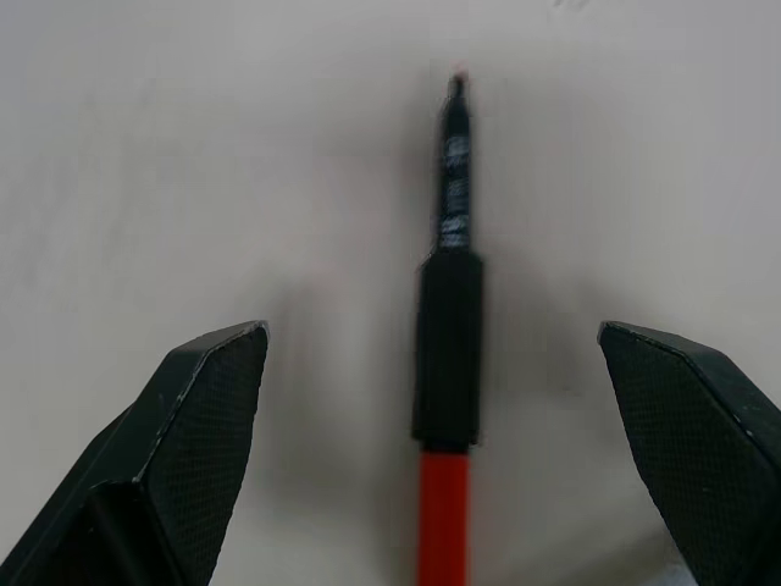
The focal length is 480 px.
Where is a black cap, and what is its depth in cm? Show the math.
Location: (446, 354)
Opposite edges: (427, 261), (482, 264)
Apparent span = sqrt((482 - 427)^2 + (264 - 261)^2) = 55 px
Actual span ≈ 1.3 cm
Depth = focal length * actual span / apparent span = 480 * 1.3 / 55 = 11.3 cm
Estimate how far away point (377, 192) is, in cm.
12.3
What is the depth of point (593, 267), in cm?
11.2
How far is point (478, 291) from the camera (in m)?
0.109
